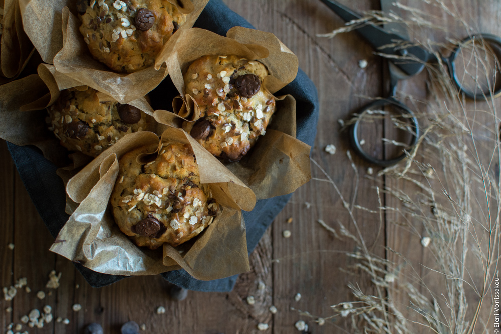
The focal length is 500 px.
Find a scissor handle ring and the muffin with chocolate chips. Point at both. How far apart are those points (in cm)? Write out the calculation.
Scissor handle ring: at (380, 104), depth ≈ 39.7 cm
Muffin with chocolate chips: at (162, 197), depth ≈ 30.3 cm
Gap in the image plane ≈ 17.0 cm
Depth gap = 39.7 - 30.3 = 9.4 cm
Straight-line distance = √(gap in the image plane² + depth gap²) = √(17.0² + 9.4²) = 19.4 cm
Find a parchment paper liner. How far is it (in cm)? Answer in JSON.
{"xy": [133, 260], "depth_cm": 31.3}
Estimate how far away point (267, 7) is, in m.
0.404
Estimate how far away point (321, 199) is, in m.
0.406
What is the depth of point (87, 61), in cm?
31.1
